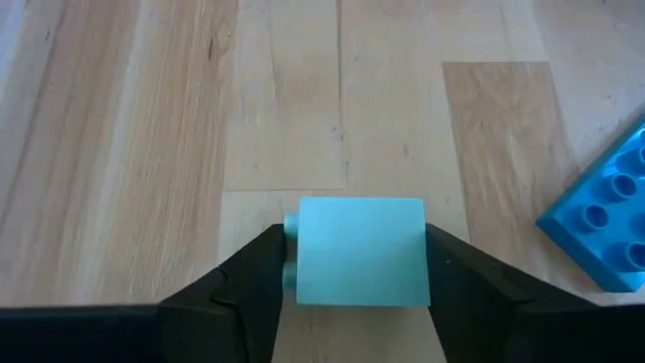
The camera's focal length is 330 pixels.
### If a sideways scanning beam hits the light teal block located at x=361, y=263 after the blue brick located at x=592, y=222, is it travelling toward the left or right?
Left

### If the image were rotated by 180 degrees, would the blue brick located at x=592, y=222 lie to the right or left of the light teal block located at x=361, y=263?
Left

